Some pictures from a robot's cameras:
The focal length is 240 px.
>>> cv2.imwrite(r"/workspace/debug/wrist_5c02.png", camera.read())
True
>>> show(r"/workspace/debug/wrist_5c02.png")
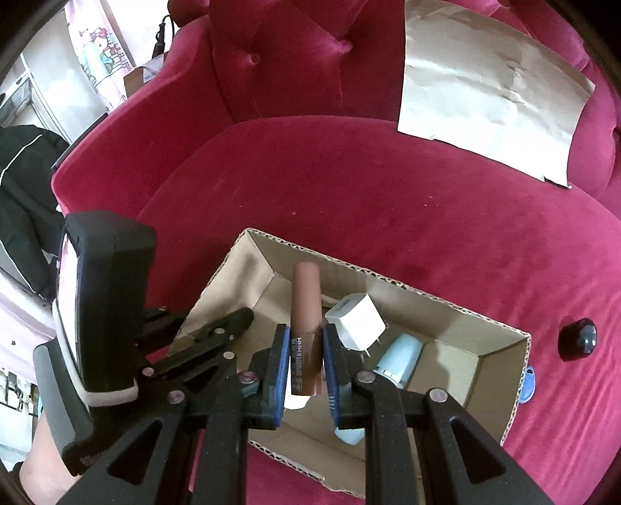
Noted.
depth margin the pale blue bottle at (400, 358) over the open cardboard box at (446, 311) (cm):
2.6
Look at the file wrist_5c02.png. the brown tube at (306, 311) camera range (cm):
12.2
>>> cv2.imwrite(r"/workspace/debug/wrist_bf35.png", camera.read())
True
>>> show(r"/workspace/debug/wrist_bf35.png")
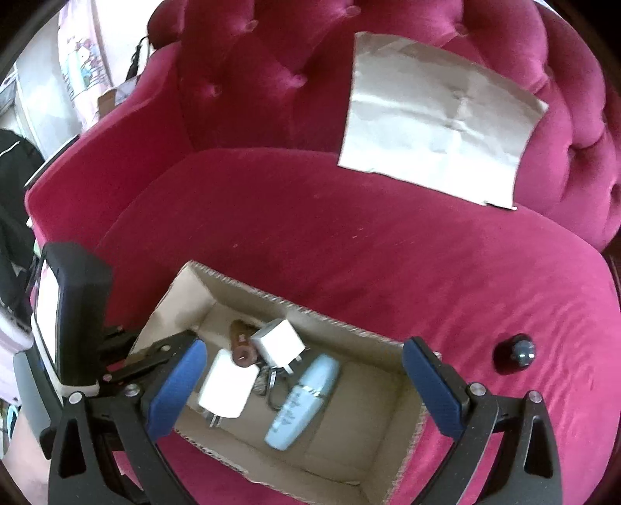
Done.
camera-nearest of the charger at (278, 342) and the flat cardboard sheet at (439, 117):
charger
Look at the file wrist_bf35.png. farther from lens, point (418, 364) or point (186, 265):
point (186, 265)
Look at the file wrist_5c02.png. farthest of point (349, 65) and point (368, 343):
point (349, 65)
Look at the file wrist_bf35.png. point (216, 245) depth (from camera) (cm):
28.5
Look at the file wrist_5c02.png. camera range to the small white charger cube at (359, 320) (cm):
15.2
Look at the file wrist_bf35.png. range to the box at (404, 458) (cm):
9.8
